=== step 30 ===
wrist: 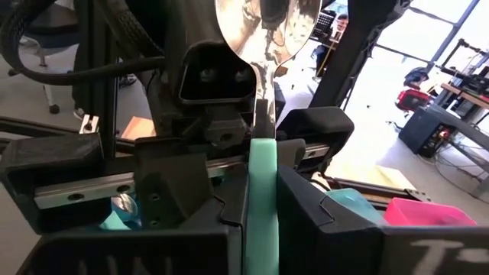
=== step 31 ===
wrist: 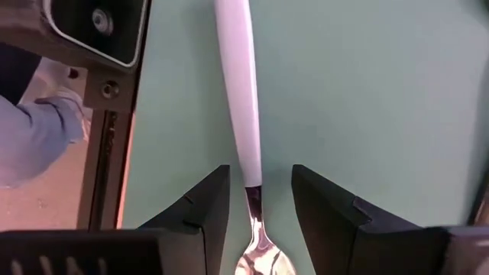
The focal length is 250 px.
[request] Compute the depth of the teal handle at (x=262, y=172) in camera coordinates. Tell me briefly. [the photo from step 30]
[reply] I'd estimate 0.098 metres.
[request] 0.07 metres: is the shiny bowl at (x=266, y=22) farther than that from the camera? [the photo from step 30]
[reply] yes
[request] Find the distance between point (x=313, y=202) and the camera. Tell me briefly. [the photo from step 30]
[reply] 0.073 metres or so.
